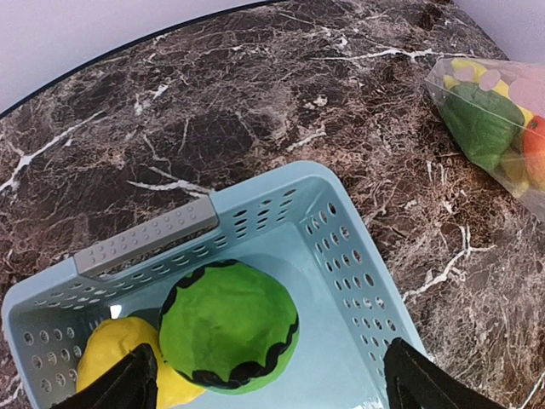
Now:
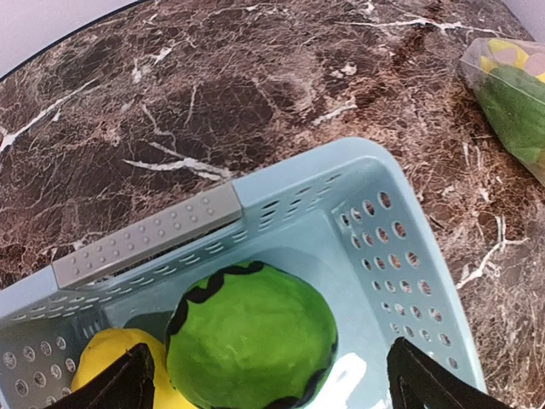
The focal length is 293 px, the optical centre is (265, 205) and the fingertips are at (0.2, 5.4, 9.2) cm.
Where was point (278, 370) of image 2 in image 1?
[243, 338]
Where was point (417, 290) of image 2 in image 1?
[365, 284]
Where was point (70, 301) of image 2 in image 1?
[83, 290]
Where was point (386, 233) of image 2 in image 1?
[337, 236]
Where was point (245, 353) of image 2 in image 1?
[218, 323]
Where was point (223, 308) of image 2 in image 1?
[202, 290]
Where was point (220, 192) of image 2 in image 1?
[201, 202]
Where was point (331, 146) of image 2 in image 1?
[284, 167]
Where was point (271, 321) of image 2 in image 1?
[238, 300]
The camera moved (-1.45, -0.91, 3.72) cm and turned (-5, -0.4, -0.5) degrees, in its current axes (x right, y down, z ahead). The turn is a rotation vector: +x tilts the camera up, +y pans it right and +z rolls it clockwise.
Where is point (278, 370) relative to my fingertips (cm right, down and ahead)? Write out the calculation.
In image 1: (243, 338)
Lens distortion: too large to triangulate
Depth by eye ≈ 9.5 cm
Right of the camera ≈ 0.5 cm
Down from the camera ≈ 6.0 cm
Offset = (right, down, depth) − fingertips = (0.5, 6.0, 9.5) − (0.2, 5.4, 9.2) = (0.3, 0.6, 0.3) cm
If I closed now, would that point be between the fingertips? yes
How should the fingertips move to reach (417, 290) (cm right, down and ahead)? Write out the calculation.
In image 1: (365, 284)
Lens distortion: too large to triangulate
Depth by eye ≈ 12.1 cm
Right of the camera ≈ 7.2 cm
Down from the camera ≈ 4.0 cm
Offset = (right, down, depth) − fingertips = (7.2, 4.0, 12.1) − (0.2, 5.4, 9.2) = (7.0, -1.4, 2.9) cm
If I closed now, would that point be between the fingertips? no
